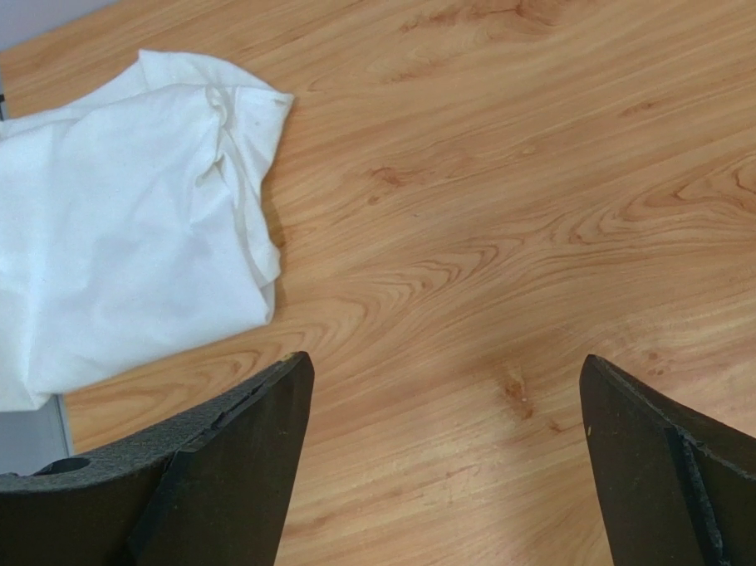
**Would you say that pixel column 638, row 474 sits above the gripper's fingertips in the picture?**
no

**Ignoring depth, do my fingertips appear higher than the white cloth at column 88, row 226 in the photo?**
no

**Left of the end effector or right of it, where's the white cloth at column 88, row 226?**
left

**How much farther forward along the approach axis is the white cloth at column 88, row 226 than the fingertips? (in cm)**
21.1 centimetres

